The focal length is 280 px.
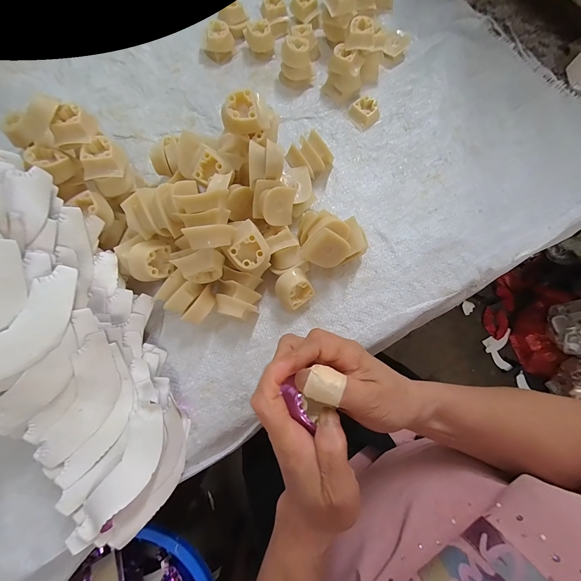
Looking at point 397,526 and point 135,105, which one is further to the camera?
point 135,105

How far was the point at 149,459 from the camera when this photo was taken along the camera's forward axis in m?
0.243

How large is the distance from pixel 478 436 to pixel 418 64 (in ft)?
1.670

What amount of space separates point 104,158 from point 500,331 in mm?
1261

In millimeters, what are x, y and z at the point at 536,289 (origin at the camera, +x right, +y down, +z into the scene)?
(894, -5, 1021)

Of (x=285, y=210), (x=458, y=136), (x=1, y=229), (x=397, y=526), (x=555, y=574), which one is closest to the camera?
(x=555, y=574)

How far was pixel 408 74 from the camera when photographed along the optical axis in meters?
0.426

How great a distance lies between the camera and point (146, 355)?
0.284m

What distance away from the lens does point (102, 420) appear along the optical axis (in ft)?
0.826

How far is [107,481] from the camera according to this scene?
0.237 metres

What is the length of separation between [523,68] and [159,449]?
2.273ft

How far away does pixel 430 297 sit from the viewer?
0.325 m

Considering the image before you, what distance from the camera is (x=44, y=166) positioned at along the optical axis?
0.269 metres

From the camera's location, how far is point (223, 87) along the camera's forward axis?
40.7 cm

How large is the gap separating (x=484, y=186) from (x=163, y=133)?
0.433 meters

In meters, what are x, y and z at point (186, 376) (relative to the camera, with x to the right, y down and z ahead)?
(-0.107, 0.089, 0.292)

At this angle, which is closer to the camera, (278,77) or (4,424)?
(4,424)

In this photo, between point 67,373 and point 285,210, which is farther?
point 285,210

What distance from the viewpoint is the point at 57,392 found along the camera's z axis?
23.1 centimetres

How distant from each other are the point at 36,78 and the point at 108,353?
425mm

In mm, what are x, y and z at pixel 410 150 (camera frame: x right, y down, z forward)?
(162, -189, 380)

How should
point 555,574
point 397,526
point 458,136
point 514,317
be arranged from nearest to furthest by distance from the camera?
point 555,574 → point 397,526 → point 458,136 → point 514,317

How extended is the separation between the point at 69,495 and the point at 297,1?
0.663 meters
